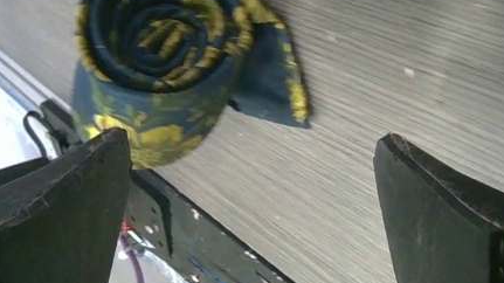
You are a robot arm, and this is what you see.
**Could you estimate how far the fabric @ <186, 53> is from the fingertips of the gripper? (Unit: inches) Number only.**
2.9

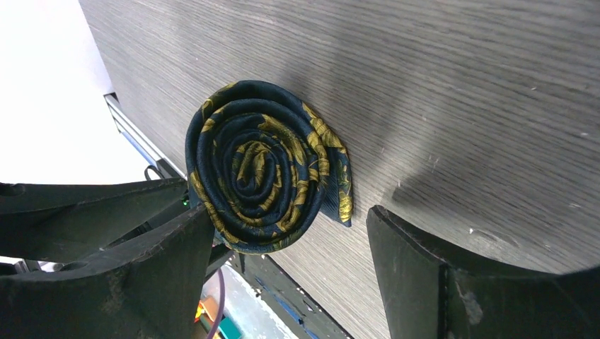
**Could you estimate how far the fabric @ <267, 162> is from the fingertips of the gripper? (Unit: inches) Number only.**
1.1

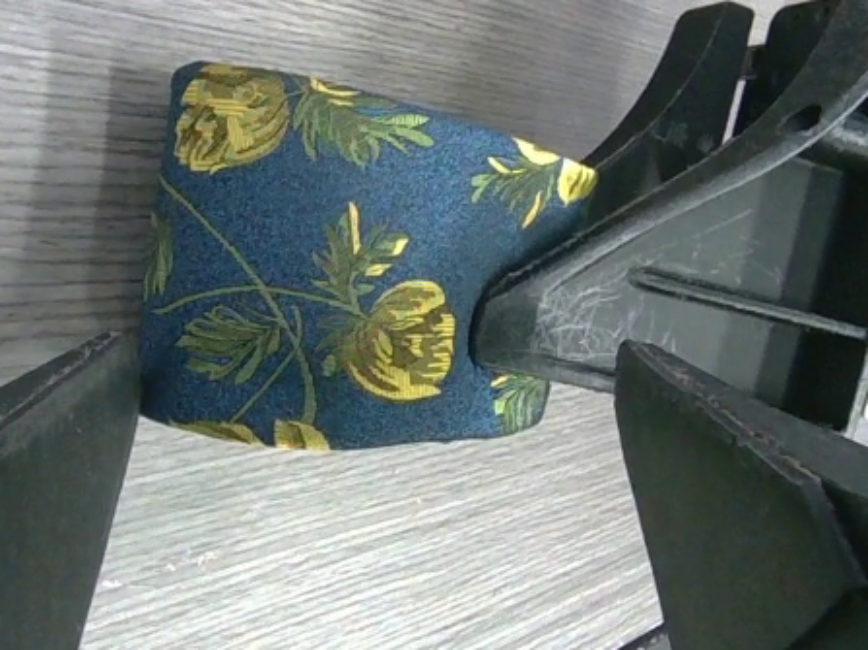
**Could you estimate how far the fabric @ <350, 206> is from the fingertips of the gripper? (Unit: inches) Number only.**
1.0

